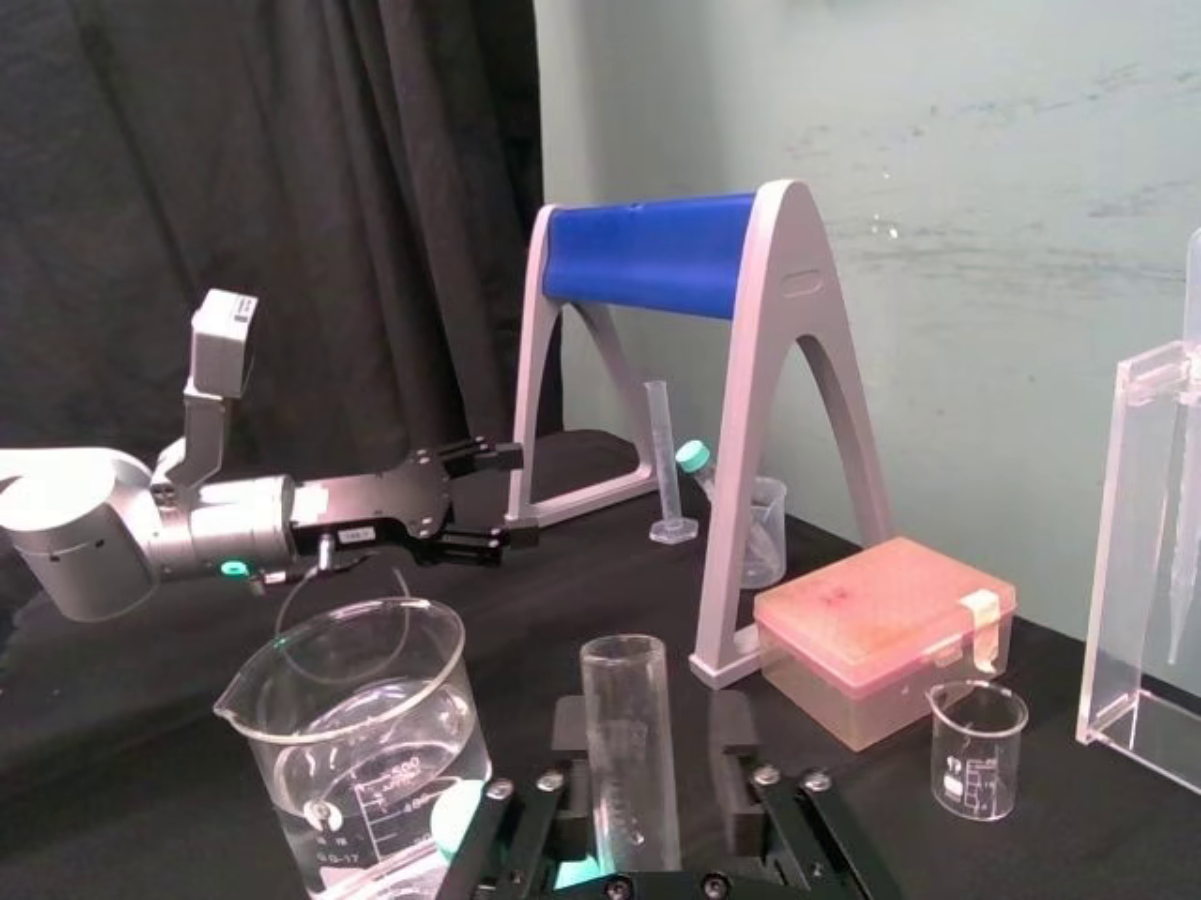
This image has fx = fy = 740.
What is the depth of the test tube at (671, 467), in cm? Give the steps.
True size ~ 11.4 cm
Opposite edges: (669, 405), (674, 542)
Apparent size = sqrt((674 - 669)**2 + (542 - 405)**2) = 137 px
Distance from the camera = focal length * true size / apparent size = 740 * 11.4 / 137 = 61.6 cm
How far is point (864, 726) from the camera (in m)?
0.367
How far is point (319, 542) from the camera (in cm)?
44.4
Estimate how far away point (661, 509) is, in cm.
67.9
